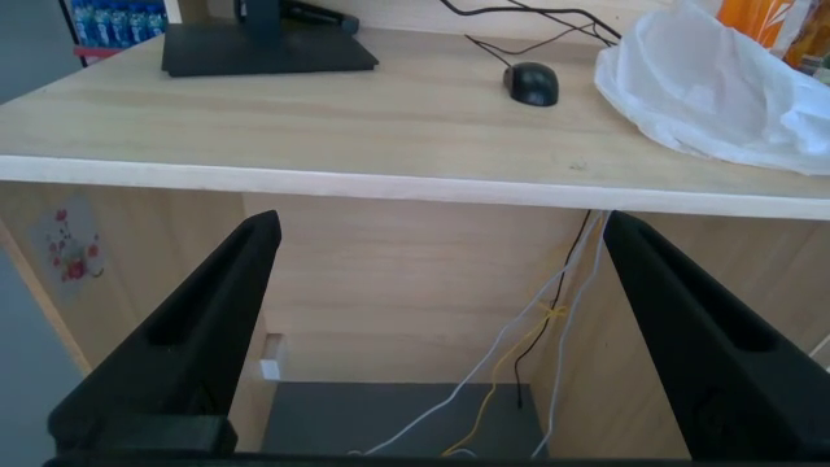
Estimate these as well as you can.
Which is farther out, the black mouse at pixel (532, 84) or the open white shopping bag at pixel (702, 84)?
The black mouse.
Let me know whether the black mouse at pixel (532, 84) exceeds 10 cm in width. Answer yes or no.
No.
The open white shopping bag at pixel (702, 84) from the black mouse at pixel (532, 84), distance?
Roughly 151 mm in a straight line.
